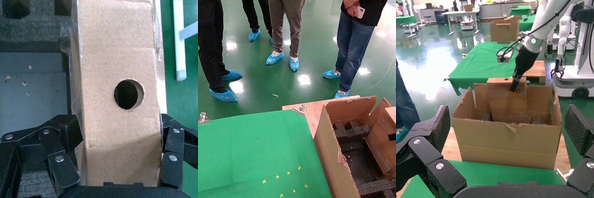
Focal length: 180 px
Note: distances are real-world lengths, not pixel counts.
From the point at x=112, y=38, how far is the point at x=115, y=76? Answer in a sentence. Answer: The distance is about 2.4 cm.
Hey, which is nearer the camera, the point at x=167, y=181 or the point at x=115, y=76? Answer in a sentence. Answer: The point at x=167, y=181 is in front.
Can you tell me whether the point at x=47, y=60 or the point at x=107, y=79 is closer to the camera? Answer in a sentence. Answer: That would be the point at x=107, y=79.
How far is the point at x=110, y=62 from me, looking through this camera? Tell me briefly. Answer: Depth: 11.2 cm.
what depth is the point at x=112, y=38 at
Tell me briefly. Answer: 11.3 cm.
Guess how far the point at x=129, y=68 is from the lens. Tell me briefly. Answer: 11.4 cm from the camera.
